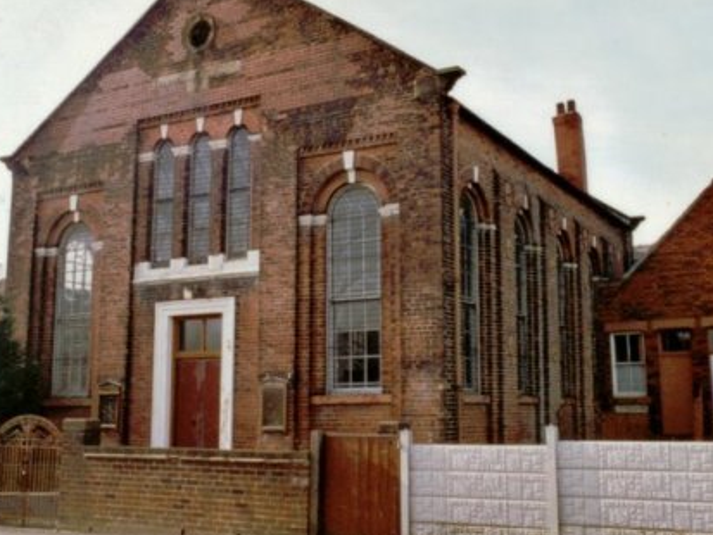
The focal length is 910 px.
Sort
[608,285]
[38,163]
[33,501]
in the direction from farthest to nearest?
[608,285]
[38,163]
[33,501]

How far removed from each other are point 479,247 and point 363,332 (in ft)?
11.6

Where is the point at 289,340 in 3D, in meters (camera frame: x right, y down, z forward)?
(-1.28, 1.40, 17.44)

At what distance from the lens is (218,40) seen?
64.4 ft

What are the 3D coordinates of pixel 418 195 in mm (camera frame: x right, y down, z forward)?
(1137, -1312, 16701)

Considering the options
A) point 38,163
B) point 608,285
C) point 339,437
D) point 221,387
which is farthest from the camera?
point 608,285

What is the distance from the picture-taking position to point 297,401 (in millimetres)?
17289

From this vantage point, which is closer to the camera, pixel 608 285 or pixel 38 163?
pixel 38 163

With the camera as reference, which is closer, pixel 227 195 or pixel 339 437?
pixel 339 437

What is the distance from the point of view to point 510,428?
61.9 ft

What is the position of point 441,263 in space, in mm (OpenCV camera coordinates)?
(1508, -78, 16280)

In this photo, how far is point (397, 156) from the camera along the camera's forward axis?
1707 centimetres

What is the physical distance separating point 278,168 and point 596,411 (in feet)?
40.2

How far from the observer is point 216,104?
765 inches

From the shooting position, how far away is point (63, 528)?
15.0 meters

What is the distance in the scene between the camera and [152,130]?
20416mm

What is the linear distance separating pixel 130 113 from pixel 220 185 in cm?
322

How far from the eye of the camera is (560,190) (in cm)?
2497

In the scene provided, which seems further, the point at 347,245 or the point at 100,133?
the point at 100,133

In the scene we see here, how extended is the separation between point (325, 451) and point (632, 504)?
4192mm

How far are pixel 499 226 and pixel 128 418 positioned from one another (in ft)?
29.1

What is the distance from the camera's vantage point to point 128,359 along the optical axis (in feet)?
63.5

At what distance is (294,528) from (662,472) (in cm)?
502
